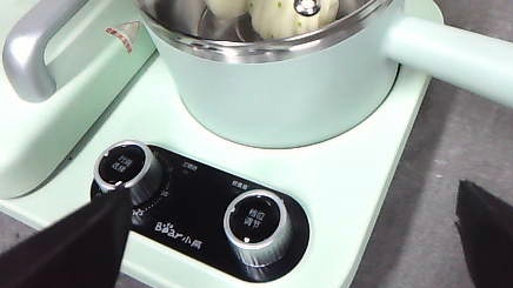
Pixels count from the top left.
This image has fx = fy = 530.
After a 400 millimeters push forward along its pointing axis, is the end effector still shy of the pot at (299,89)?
no
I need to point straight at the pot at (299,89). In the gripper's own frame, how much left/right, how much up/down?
right 3 millimeters; down 37 millimeters
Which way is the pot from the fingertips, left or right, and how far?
right 3 millimeters
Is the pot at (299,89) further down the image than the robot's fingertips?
no
